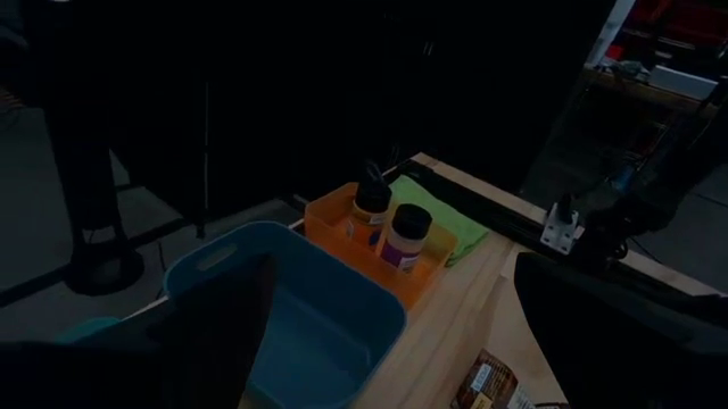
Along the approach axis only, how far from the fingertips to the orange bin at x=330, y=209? 402 millimetres ahead.
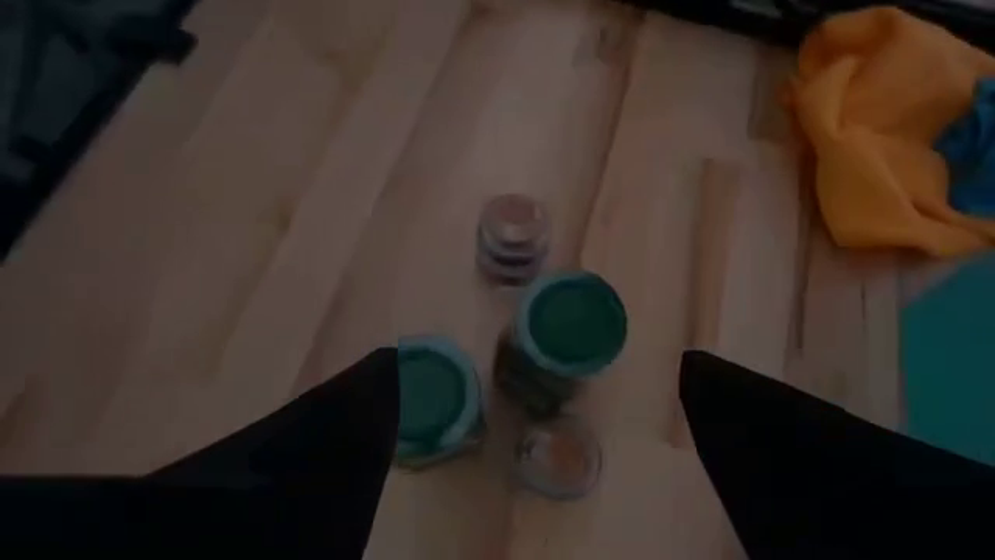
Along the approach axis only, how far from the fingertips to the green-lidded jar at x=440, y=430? 54 millimetres ahead.
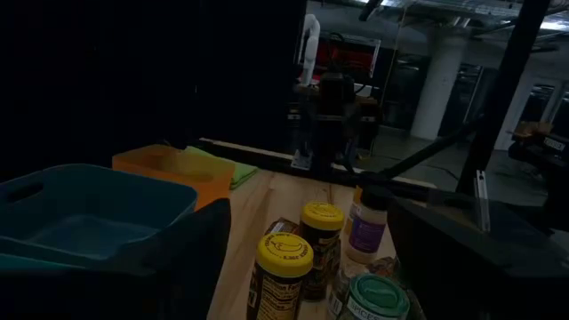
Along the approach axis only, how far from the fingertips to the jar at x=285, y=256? 105 millimetres ahead.
